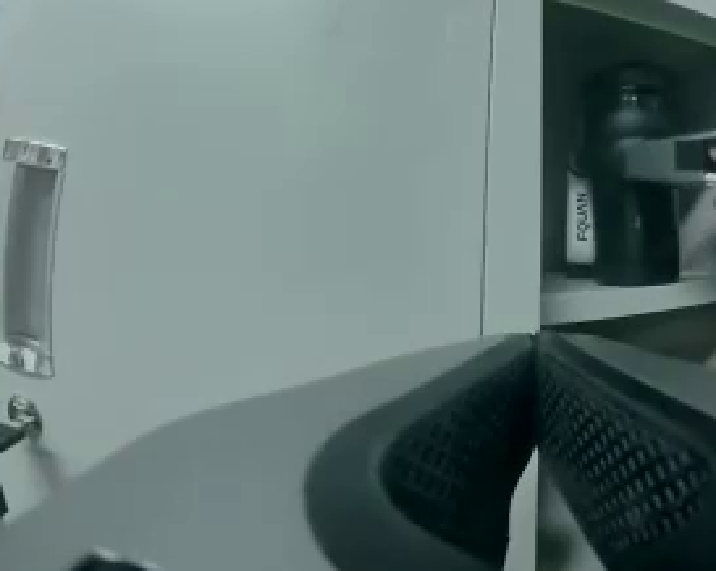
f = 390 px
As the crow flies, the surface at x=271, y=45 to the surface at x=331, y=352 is 149 millimetres.
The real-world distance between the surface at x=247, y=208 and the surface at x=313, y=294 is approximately 49 millimetres.
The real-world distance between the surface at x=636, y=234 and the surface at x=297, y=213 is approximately 259 millimetres.
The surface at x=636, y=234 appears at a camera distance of 269 millimetres.
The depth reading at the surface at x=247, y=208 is 194 millimetres.
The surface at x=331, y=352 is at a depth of 200 millimetres.
